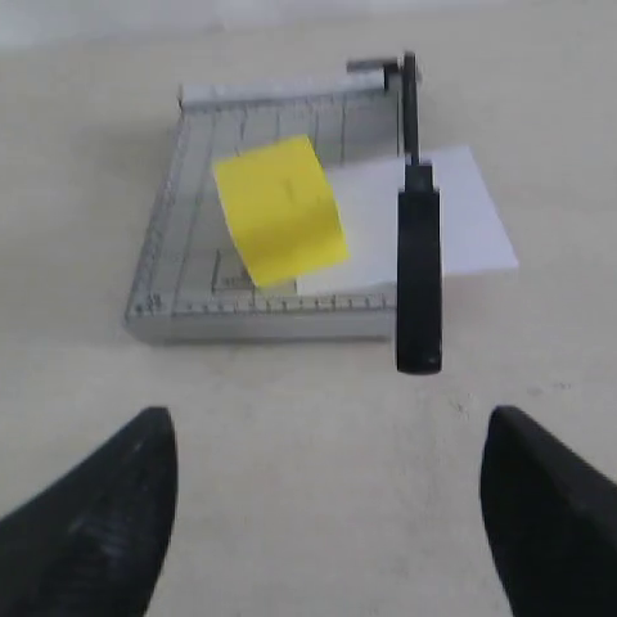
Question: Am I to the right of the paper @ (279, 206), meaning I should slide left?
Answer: Yes

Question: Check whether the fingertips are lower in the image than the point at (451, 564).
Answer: No

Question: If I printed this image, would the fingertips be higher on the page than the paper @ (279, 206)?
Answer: No

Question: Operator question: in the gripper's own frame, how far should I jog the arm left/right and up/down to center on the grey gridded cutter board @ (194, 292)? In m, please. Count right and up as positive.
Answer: [-0.083, -0.072]

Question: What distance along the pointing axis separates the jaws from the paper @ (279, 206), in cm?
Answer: 23.4

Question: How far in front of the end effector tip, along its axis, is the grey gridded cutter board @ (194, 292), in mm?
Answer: 266

